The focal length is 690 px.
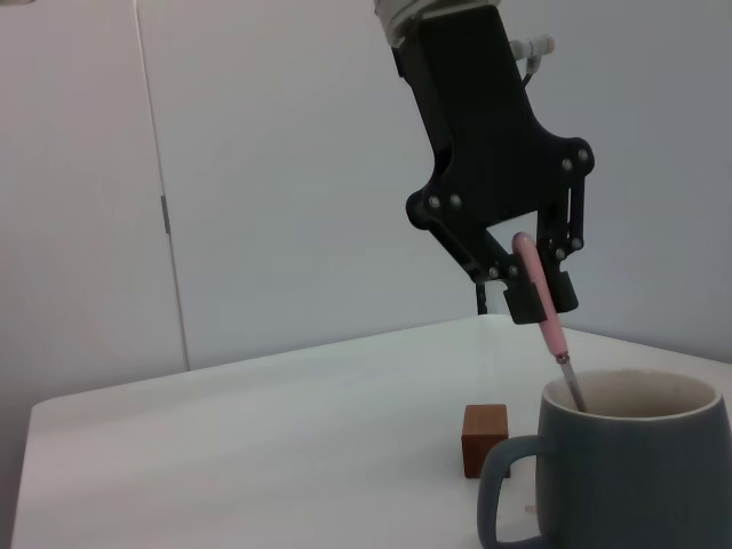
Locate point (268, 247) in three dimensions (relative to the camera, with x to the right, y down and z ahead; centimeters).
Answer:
(-12.9, -3.5, 84.5)

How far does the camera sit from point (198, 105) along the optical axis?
31.21 inches

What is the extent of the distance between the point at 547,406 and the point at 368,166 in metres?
0.599

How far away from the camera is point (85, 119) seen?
0.749 m

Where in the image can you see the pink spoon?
(543, 299)

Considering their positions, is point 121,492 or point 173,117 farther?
point 173,117

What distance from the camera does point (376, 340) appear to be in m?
0.895

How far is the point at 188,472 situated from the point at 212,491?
4.5 cm

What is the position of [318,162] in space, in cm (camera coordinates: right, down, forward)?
(-6.8, -14.0, 85.8)

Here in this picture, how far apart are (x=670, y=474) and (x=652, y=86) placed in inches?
19.79

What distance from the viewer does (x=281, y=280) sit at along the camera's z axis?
33.75 inches

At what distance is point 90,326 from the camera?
77.7 centimetres

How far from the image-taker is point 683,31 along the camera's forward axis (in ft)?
2.138

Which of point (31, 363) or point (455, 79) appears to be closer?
point (455, 79)

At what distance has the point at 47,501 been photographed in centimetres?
48.1

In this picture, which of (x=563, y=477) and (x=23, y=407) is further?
(x=23, y=407)

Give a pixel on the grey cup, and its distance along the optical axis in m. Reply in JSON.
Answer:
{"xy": [635, 476], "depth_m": 0.298}

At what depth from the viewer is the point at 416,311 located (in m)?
0.938

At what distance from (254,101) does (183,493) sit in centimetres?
49.2
